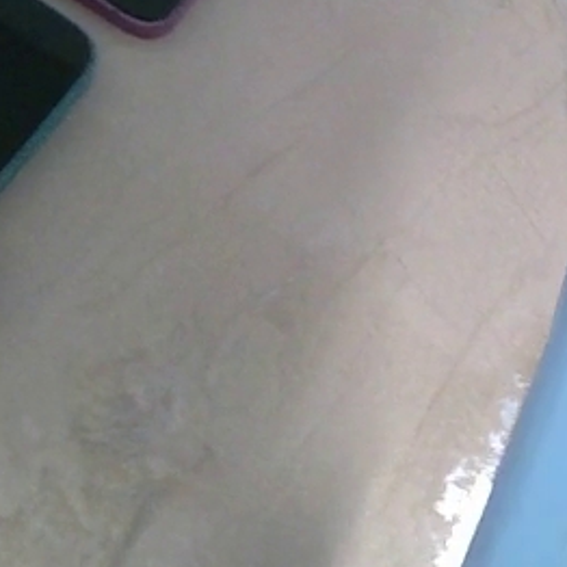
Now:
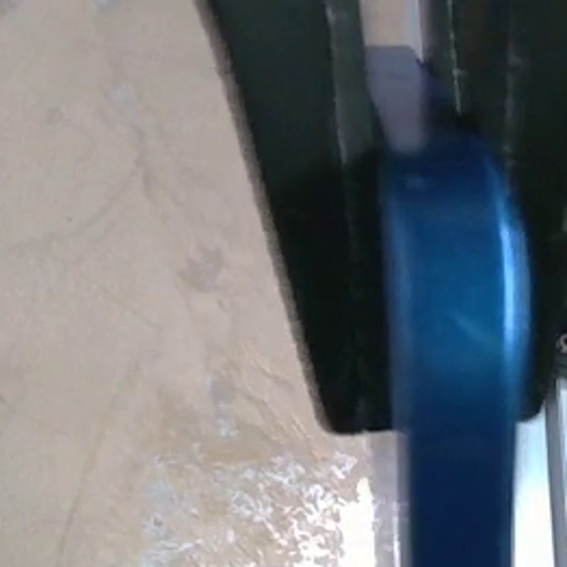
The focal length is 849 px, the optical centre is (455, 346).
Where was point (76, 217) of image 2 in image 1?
[503, 109]
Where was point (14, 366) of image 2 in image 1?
[418, 235]
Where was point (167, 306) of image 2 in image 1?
[560, 228]
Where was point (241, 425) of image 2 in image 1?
out of view
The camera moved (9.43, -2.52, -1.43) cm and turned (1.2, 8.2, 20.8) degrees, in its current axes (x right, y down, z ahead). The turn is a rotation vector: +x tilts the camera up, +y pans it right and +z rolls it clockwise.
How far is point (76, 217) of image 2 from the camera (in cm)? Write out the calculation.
Same point in image 1: (503, 109)
Lens distortion: small
Corrected for the turn = (503, 109) rotated by (-1.2, -8.2, -20.8) degrees = (299, 146)
Shift in x = 299 - 76 = 223 px
Pixels from centre = 299 - 455 = -156 px
Depth = (focal length × move right - pixels from centre × move ahead) / shift = (849 × 9.43 - (-156) × (-1.43)) / 223 = (8006.07 - 223.08) / 223 = 7782.99 / 223 = 34.9 cm
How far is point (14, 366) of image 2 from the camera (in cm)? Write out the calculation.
Same point in image 1: (418, 235)
Lens distortion: small
Corrected for the turn = (418, 235) rotated by (-1.2, -8.2, -20.8) degrees = (263, 293)
Shift in x = 263 - 14 = 249 px
Pixels from centre = 263 - 455 = -192 px
Depth = (focal length × move right - pixels from centre × move ahead) / shift = (849 × 9.43 - (-192) × (-1.43)) / 249 = (8006.07 - 274.56) / 249 = 7731.51 / 249 = 31.1 cm
